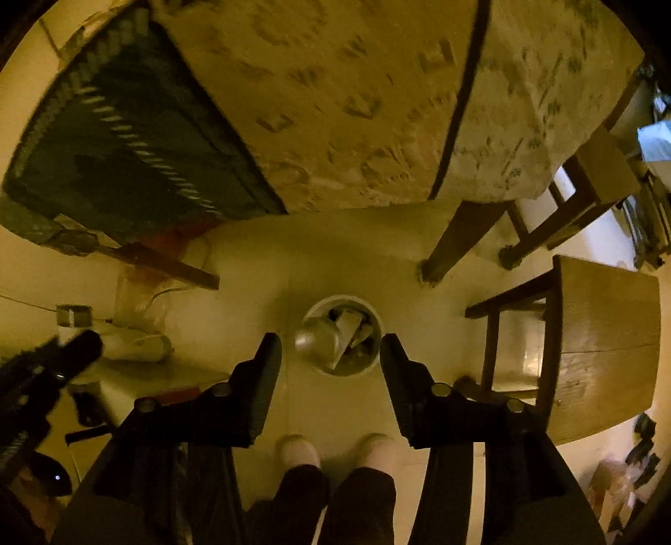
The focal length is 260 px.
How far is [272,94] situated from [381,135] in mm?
70

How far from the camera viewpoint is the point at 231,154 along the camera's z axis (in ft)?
0.501

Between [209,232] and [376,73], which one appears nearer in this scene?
[376,73]

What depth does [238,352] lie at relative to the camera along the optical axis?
28.59 inches

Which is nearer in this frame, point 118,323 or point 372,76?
point 372,76

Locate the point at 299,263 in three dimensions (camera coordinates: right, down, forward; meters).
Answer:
(-0.083, -0.042, 0.755)

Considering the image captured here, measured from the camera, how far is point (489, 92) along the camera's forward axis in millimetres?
90

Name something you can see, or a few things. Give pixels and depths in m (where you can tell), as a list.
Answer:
- wooden stool (604, 348)
- shiny metal tin (317, 342): 0.588 m
- round white trash bin (378, 323): 0.533 m
- floor (252, 273): 0.777 m

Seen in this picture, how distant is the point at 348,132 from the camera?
5.43 inches

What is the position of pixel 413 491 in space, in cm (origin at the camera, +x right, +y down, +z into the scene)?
(24.9, 62.2, 52.9)

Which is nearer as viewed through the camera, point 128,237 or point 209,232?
point 128,237

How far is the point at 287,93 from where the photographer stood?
4.19 inches

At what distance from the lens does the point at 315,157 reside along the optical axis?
6.36 inches

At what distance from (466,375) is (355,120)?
2.283ft

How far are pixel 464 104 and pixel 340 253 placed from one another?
2.090 ft

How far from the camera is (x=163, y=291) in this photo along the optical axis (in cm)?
82.2

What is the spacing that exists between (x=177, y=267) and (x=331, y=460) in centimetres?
68.9

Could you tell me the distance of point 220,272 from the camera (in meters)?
0.800
